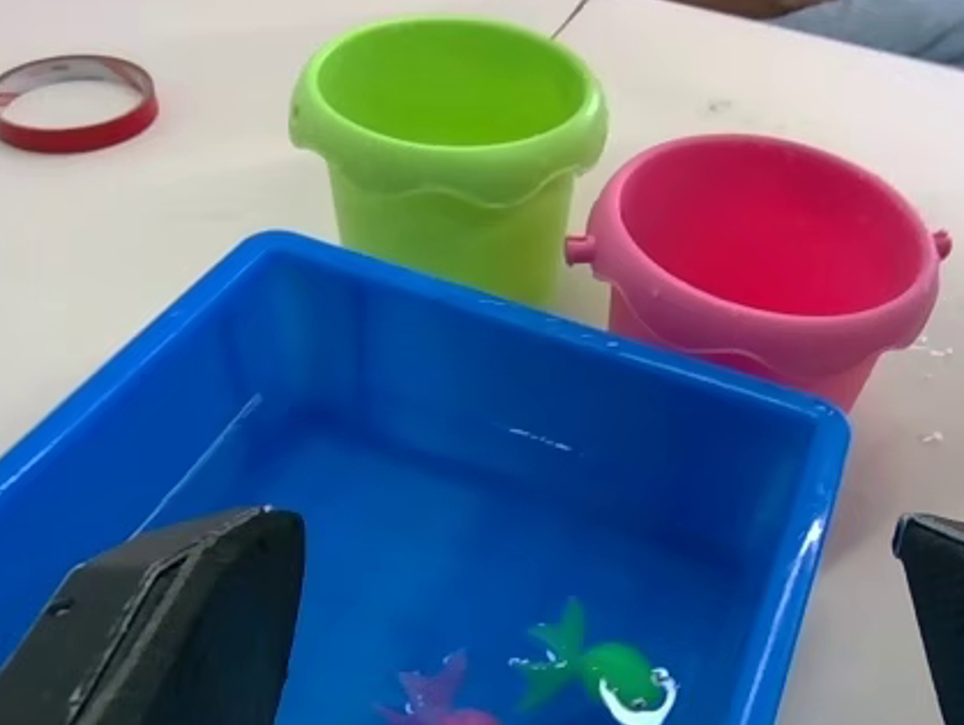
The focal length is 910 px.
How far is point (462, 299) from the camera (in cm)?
26.8
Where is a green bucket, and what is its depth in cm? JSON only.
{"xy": [457, 128], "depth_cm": 36.6}
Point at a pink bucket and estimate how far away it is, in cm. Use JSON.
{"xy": [759, 255], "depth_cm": 33.7}
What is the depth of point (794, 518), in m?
0.224
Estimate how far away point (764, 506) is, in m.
0.262
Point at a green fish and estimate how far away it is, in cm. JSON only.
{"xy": [616, 668], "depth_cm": 25.3}
